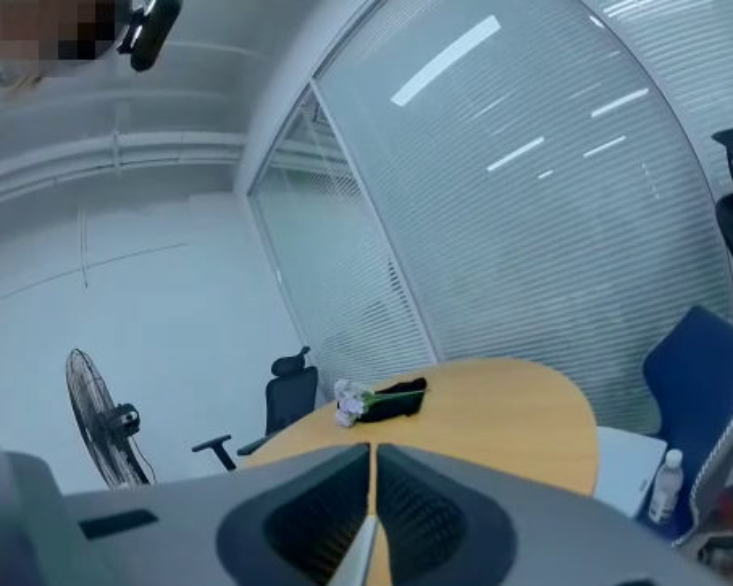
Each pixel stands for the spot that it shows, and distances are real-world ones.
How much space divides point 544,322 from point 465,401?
397mm

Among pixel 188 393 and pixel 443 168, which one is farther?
pixel 188 393

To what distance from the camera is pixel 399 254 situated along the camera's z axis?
3.447 ft

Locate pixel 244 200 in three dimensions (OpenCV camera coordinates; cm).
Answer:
(-108.9, -84.1, 202.1)

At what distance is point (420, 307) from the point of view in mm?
1026

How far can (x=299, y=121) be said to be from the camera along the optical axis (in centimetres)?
135.6

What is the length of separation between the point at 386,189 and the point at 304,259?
778 millimetres

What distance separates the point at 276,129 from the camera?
146.4cm

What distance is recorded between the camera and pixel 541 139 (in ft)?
1.919

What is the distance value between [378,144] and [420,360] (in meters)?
0.997

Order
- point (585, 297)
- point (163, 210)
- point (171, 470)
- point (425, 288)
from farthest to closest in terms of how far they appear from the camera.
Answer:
point (163, 210)
point (171, 470)
point (425, 288)
point (585, 297)

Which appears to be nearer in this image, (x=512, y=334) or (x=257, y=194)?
(x=512, y=334)

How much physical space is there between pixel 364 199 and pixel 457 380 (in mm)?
866

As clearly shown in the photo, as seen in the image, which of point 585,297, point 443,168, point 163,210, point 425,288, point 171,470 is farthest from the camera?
point 163,210

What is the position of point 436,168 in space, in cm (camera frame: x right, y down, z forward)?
(25.9, -47.4, 85.4)

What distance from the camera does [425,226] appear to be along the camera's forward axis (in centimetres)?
93.9

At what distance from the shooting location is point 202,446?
3.349 ft

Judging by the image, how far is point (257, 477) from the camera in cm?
6.1

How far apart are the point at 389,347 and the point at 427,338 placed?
251 millimetres

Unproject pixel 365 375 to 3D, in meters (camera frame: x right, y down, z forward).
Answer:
(-0.007, 0.489, 1.381)

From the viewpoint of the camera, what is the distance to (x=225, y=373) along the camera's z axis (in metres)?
1.556

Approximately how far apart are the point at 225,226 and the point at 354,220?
141.9 cm

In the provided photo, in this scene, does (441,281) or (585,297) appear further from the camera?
(441,281)
